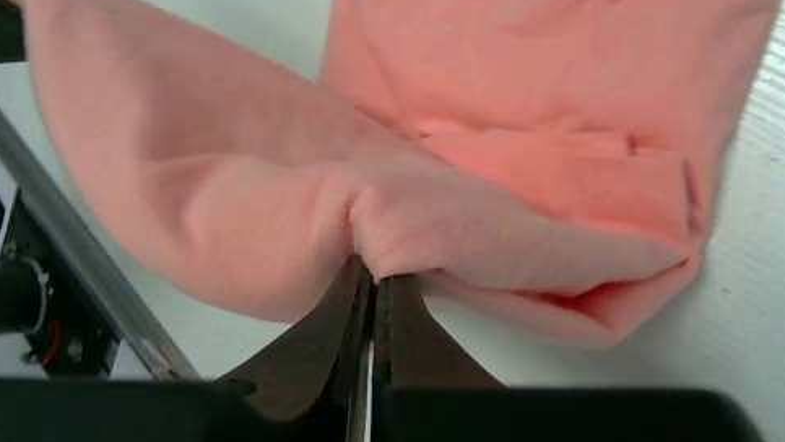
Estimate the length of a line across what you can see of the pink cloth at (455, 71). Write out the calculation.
Physical span ≈ 25.4 cm
Edge pixels: (33, 71), (754, 71)
Span in pixels = 754 - 33 = 721 px
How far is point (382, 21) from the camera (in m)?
0.347
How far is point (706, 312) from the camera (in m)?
0.246
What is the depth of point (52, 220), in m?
0.565
